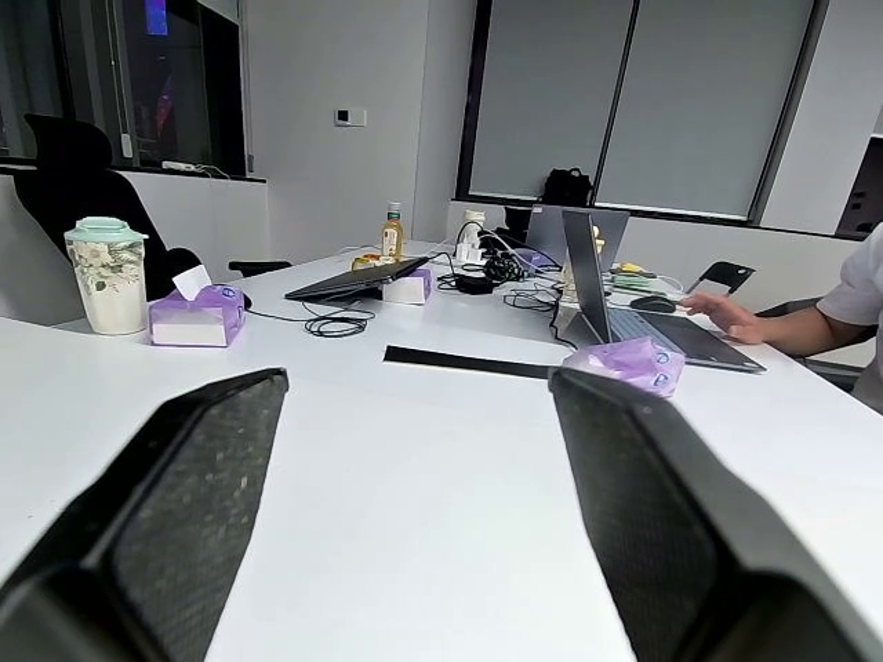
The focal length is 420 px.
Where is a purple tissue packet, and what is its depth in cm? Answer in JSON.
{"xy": [639, 362], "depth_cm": 54.1}
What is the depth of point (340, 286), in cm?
83.3
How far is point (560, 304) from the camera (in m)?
1.022
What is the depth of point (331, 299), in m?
0.876
